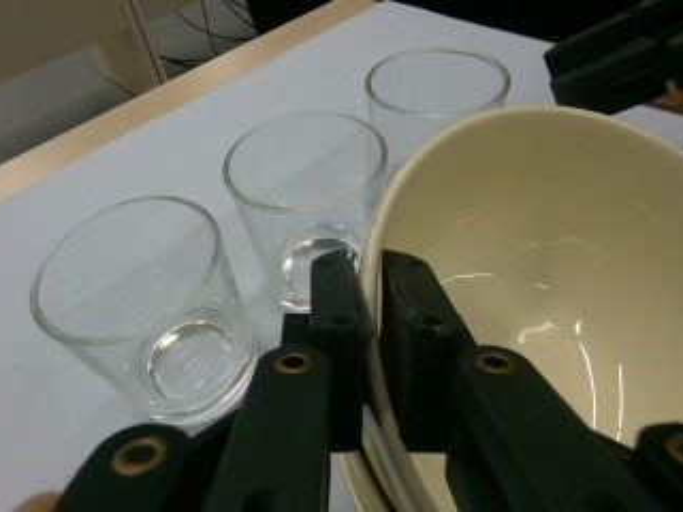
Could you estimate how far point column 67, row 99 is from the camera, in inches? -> 76.9 inches.
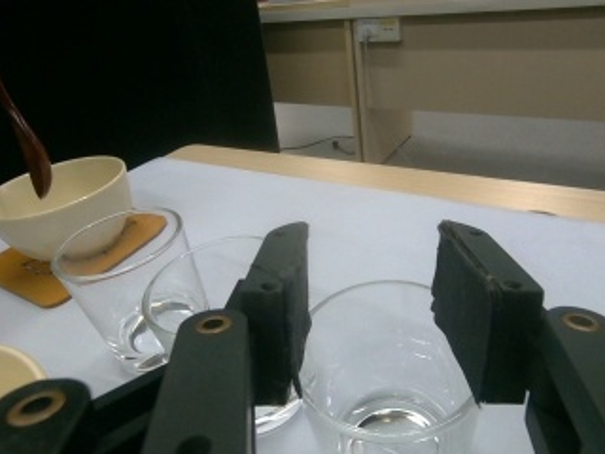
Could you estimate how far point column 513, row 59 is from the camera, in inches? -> 53.3 inches.
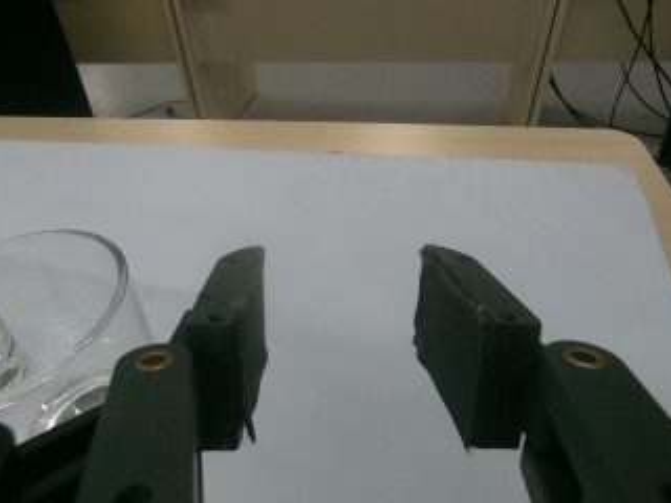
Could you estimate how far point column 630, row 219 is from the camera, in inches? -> 11.2 inches.
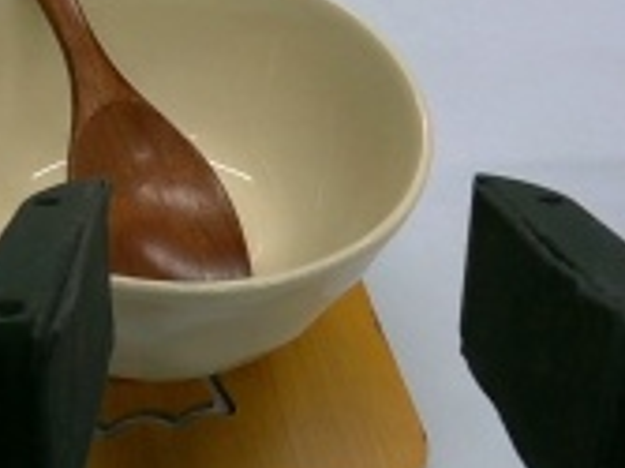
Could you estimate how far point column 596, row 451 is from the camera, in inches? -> 3.1 inches.
